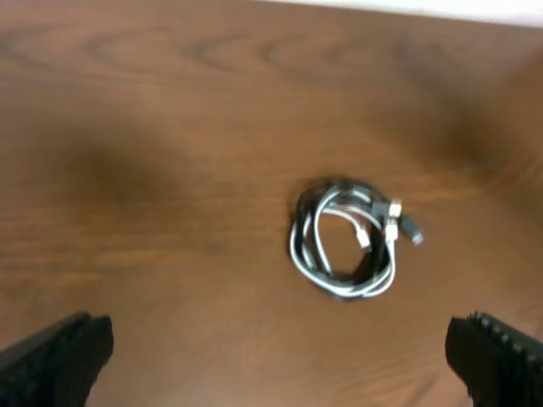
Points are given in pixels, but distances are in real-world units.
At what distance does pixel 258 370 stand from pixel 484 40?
73.1 cm

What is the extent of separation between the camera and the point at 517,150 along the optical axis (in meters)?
0.58

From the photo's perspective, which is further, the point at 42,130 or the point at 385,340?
the point at 385,340

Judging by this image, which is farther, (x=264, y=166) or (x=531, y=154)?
(x=531, y=154)

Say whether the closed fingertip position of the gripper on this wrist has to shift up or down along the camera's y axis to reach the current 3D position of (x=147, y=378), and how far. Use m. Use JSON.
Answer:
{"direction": "down", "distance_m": 0.108}

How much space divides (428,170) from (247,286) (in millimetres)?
307

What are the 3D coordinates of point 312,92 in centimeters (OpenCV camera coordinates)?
(5.5, -14.8, 48.6)

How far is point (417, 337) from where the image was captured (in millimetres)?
391

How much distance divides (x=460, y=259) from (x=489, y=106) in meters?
0.31

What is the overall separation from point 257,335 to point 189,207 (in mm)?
139

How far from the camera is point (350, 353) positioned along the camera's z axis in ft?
1.18

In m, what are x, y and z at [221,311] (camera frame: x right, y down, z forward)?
(-0.046, 0.099, 0.338)

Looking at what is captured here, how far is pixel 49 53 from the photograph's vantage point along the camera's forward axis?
38.5 cm

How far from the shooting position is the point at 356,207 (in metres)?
0.41

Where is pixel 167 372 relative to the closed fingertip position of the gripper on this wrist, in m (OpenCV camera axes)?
(-0.087, 0.106, 0.210)

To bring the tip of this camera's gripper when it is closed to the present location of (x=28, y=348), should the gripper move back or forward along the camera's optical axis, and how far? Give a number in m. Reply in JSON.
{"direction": "back", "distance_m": 0.026}

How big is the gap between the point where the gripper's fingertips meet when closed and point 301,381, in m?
0.28

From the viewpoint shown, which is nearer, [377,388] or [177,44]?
[377,388]

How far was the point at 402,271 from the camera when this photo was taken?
0.42 m

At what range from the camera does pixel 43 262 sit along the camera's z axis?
0.31m

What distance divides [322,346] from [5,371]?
32.7 centimetres

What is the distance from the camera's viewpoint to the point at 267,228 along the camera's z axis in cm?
38.6

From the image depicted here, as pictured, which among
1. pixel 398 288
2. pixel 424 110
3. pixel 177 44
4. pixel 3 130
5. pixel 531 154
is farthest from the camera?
pixel 531 154

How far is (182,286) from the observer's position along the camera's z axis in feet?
1.10

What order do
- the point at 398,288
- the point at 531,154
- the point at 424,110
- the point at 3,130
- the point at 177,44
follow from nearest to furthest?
the point at 3,130, the point at 398,288, the point at 177,44, the point at 424,110, the point at 531,154

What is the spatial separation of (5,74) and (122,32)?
13.0 cm

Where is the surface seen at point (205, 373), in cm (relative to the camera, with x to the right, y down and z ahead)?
(-5.6, 14.5, 31.3)
